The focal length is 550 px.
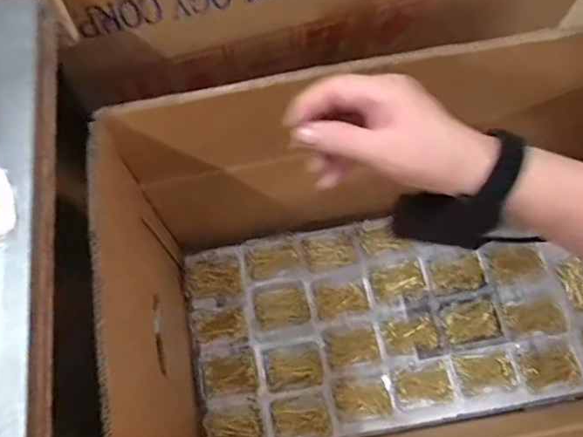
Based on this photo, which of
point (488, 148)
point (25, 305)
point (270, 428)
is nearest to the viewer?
point (25, 305)

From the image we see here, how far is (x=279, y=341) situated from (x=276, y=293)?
67 millimetres

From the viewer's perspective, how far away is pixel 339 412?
0.730 metres

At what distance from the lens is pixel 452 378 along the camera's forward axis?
0.752 m

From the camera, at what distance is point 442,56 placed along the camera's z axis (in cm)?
46.1

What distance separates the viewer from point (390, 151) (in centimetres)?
36.6

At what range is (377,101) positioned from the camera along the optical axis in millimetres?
359

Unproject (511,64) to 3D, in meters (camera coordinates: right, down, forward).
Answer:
(0.196, -0.138, 0.503)

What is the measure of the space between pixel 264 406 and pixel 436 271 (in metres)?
0.308

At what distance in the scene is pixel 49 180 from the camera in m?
0.371

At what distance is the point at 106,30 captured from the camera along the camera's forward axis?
50.0cm

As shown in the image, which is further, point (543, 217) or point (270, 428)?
point (270, 428)

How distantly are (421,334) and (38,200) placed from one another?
56.7 cm

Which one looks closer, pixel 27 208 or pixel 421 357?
pixel 27 208

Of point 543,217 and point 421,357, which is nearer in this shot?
point 543,217

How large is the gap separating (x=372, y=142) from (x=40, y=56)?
24.6 cm

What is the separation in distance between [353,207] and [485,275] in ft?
0.698

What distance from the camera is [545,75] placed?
0.537 m

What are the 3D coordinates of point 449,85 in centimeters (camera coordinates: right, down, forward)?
(13.9, -11.8, 49.3)

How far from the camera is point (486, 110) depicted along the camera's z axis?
58.6cm

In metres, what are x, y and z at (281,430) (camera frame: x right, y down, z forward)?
(-0.014, 0.281, 0.726)

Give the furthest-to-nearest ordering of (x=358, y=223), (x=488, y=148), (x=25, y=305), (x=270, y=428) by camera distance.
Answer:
(x=358, y=223), (x=270, y=428), (x=488, y=148), (x=25, y=305)

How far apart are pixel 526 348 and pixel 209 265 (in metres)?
0.456
